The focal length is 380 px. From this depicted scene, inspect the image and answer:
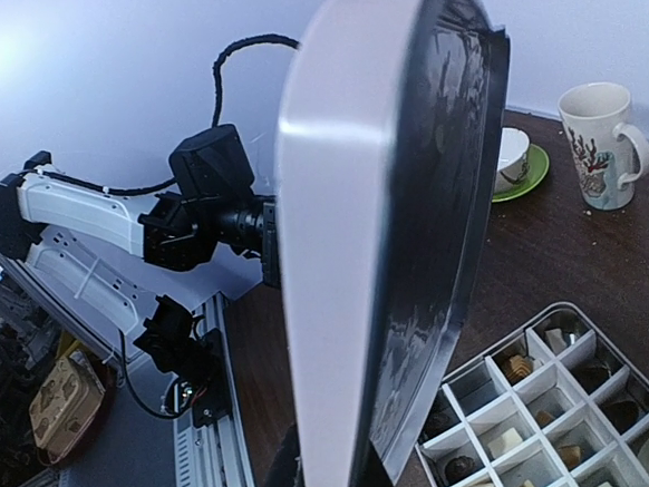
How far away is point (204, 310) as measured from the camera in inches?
29.18

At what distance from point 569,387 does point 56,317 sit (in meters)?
0.859

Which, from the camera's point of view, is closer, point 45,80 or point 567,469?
point 567,469

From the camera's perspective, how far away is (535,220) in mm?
448

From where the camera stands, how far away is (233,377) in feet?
1.789

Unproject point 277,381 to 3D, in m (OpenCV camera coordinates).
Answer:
(-0.065, 0.189, 0.493)

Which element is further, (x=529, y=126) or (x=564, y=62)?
(x=529, y=126)

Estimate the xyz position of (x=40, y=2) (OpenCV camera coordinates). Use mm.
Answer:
(-487, -410, 426)

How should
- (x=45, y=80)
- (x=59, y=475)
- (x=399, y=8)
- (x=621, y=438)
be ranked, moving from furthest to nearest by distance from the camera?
1. (x=59, y=475)
2. (x=45, y=80)
3. (x=621, y=438)
4. (x=399, y=8)

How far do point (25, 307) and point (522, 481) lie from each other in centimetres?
150.4

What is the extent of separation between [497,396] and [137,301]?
453mm

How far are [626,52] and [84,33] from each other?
2.788 ft

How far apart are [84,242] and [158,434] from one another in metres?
0.335

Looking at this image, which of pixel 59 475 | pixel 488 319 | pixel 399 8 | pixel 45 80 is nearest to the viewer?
pixel 399 8

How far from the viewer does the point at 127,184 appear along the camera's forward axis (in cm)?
62.0

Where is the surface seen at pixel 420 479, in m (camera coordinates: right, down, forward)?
(0.089, 0.219, 0.297)

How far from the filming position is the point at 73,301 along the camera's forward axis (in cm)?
66.2

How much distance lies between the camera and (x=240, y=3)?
1.784ft

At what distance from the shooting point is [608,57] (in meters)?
0.406

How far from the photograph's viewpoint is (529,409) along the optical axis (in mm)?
276

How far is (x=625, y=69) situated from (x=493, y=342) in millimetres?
444

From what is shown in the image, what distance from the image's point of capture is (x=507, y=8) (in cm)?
52.3
